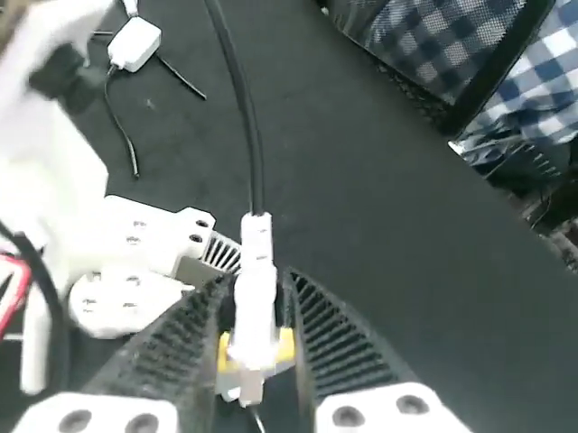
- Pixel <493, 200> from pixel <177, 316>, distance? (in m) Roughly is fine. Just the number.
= 0.46
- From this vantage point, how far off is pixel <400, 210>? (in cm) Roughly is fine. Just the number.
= 42
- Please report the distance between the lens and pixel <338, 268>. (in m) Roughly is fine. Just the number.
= 0.36
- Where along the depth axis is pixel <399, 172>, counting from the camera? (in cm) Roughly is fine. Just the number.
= 45
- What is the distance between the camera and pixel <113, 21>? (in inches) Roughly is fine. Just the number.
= 17
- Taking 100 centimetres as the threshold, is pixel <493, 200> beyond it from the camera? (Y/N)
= N.
